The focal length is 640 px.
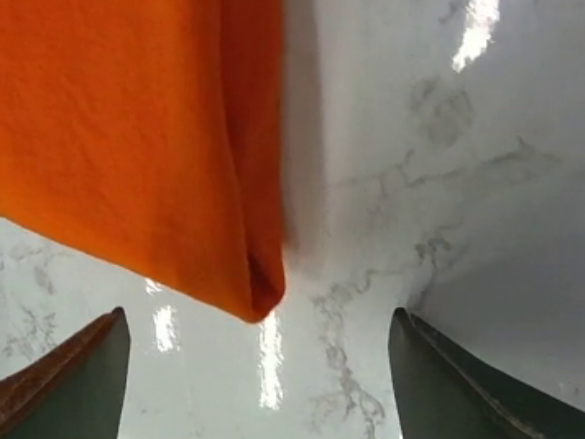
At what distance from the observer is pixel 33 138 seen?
16.3 centimetres

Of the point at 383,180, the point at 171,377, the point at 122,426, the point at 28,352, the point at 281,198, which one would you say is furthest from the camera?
the point at 28,352

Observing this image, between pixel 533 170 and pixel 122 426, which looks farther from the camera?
pixel 122 426

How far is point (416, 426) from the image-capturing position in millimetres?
128

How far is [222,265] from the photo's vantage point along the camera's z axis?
0.147 meters

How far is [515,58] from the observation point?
0.111 metres

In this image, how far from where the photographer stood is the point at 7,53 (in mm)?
156

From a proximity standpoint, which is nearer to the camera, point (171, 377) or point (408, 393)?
point (408, 393)

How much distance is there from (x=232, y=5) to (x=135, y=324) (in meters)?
0.136

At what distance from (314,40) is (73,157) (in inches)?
2.67

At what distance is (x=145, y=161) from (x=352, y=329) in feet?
0.216

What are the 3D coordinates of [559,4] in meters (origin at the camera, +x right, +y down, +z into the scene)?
(0.042, -0.034, 0.103)

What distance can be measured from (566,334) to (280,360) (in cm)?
8.5

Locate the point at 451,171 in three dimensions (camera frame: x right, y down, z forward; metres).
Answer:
(0.031, -0.009, 0.127)

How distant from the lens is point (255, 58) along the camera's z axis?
0.134 m

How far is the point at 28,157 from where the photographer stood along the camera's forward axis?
0.166 metres

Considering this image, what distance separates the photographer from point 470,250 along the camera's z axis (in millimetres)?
132

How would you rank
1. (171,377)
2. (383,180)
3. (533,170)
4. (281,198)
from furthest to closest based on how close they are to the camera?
1. (171,377)
2. (281,198)
3. (383,180)
4. (533,170)

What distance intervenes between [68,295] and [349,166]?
15.6 cm

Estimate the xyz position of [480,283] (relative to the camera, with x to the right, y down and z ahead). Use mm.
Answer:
(39, 13, 134)

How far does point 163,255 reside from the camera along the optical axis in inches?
6.07

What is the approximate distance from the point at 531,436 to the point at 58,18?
0.423ft

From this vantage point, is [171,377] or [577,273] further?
[171,377]
